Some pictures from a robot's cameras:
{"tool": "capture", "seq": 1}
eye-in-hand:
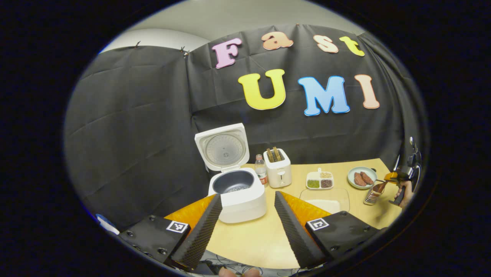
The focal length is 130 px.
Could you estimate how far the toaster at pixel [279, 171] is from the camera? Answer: I'd estimate 60.6cm.
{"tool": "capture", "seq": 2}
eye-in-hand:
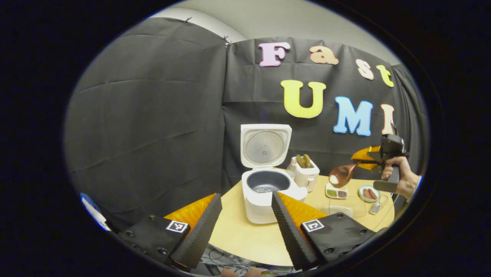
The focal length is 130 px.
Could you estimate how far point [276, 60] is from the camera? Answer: Close to 82.5cm.
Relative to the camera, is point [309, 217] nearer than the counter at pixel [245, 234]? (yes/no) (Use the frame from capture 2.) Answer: Yes
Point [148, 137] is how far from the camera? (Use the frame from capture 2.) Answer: Estimated at 52.5cm.
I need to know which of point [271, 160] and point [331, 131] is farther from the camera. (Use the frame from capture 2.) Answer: The more distant is point [331, 131].
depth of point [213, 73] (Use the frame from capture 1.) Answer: Looks like 91.3cm.
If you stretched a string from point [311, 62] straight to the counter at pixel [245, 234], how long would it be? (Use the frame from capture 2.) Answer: 131.8cm or so.
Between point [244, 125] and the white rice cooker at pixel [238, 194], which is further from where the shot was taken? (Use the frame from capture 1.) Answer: Point [244, 125] is deeper.
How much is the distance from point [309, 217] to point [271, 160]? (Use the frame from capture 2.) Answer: roughly 58.1cm
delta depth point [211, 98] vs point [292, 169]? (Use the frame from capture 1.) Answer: It's 19.2cm farther away.
